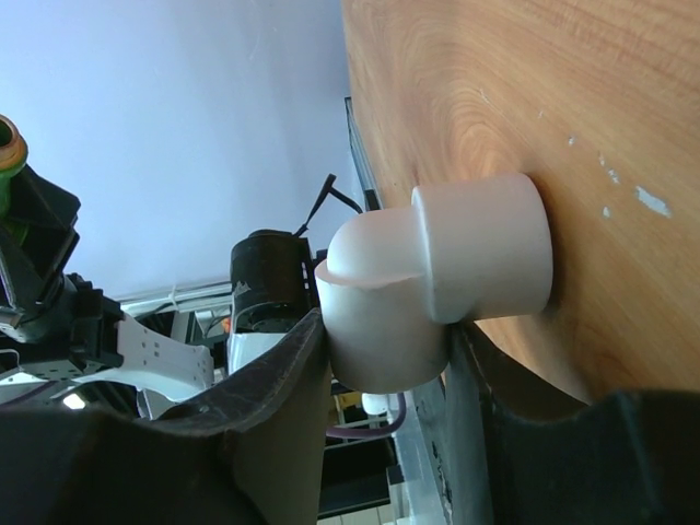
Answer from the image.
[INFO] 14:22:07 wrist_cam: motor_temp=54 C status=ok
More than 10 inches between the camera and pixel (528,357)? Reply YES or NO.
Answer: NO
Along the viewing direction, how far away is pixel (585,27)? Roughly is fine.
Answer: 3 inches
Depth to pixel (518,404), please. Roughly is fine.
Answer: 3 inches
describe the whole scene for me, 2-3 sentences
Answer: The view is tilted, with a wood-grain surface on the right and a plain pale wall at upper left. Dark gripper fingers come up from the bottom around a white elbow pipe fitting. Black and white robotic equipment and some cables are visible on the left and in the background.
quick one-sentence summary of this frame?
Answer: A dark two-fingered gripper is holding a white elbow pipe fitting right by a wood-grain tabletop.
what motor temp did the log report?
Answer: 54 C
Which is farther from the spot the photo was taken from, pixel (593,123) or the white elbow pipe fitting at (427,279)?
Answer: the white elbow pipe fitting at (427,279)
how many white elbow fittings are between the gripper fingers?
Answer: There is one.
